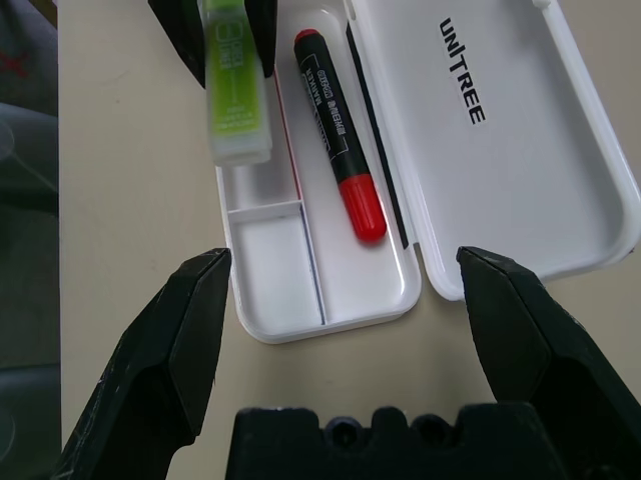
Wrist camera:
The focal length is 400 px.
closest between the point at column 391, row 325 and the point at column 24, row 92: The point at column 391, row 325
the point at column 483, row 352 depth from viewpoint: 10.3 cm
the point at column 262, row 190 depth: 19.9 cm
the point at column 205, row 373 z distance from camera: 9.4 cm
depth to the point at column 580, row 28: 25.1 cm
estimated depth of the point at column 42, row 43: 115.2 cm
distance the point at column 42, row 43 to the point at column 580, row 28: 139.7 cm
